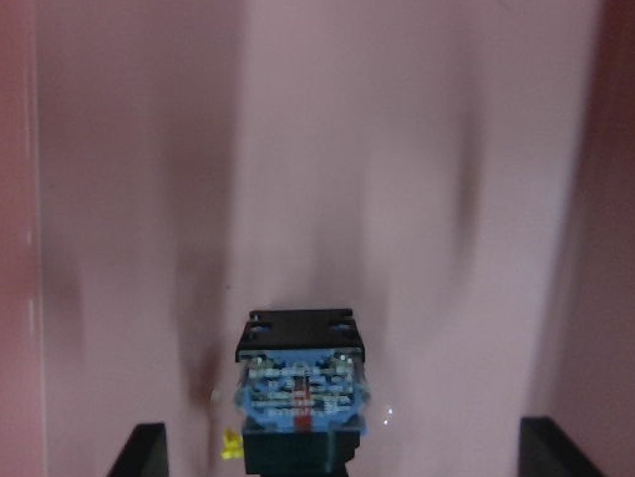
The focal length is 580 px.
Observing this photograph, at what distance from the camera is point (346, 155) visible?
6.61 inches

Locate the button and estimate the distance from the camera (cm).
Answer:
[303,391], 15.4 cm

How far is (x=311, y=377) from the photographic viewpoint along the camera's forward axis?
15.4 centimetres

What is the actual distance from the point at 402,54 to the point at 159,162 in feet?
0.249

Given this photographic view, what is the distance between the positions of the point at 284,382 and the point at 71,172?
0.086 meters

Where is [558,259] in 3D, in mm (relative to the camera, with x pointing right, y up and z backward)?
(73, -6, -178)

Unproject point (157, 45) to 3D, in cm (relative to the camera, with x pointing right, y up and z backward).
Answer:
(-4.5, 5.4, -15.8)

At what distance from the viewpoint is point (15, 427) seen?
17.2cm

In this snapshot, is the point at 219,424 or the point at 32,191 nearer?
the point at 32,191

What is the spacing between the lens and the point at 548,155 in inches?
6.66

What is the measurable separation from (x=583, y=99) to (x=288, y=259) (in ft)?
0.316

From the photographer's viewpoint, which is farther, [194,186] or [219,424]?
[219,424]

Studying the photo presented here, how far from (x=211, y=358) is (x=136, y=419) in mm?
33

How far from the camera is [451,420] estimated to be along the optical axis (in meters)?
0.191

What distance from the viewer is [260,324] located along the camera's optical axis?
0.554 ft

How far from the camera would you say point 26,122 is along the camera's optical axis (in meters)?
0.161

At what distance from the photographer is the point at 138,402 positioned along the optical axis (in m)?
0.186
